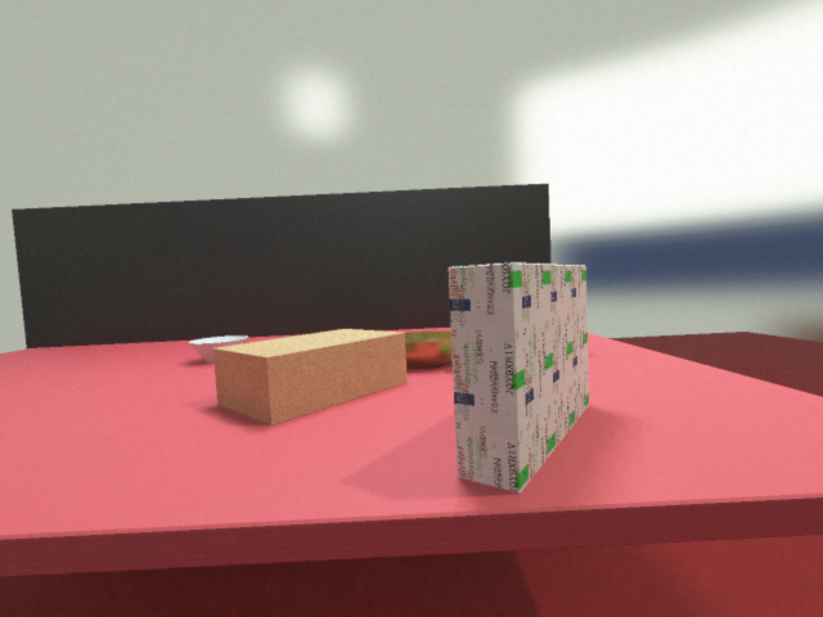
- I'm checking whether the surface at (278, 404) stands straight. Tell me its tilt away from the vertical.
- 0 deg
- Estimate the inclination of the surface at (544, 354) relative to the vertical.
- 0 deg
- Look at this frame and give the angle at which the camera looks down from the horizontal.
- 3 deg
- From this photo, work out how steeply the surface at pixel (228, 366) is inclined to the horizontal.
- 90 deg
